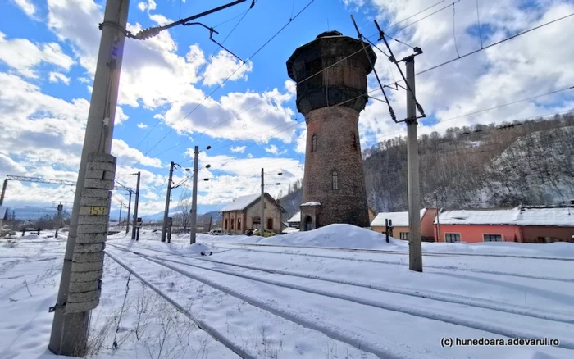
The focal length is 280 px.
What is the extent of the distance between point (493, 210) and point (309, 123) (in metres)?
27.2

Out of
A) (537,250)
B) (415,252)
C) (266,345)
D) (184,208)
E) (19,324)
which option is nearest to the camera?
(266,345)

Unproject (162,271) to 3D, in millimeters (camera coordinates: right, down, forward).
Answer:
(-4167, 3095, 9438)

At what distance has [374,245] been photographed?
1742cm

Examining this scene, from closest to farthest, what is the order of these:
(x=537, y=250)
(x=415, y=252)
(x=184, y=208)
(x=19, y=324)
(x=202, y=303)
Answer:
(x=19, y=324) < (x=202, y=303) < (x=415, y=252) < (x=537, y=250) < (x=184, y=208)

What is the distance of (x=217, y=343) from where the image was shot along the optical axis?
356 centimetres

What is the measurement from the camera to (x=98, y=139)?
3656 mm

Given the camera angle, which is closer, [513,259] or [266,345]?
[266,345]

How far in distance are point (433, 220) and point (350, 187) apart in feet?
78.0

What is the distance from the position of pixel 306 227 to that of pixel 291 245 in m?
7.40

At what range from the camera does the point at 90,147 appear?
3613mm

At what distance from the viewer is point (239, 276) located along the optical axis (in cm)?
825

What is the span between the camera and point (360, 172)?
86.5ft

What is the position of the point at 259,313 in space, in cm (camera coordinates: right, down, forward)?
(-47, 228, 479)

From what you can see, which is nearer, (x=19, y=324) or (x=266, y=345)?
(x=266, y=345)

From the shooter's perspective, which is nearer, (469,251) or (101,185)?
(101,185)

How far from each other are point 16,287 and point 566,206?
46.2 m

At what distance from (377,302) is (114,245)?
1022 inches

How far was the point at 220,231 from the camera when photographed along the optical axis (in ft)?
161

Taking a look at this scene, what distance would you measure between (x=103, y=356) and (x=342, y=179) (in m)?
23.6

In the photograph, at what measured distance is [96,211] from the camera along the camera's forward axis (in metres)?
3.45

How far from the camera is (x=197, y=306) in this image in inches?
207

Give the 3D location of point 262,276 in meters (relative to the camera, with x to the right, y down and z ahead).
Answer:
(-0.70, 2.79, 8.09)
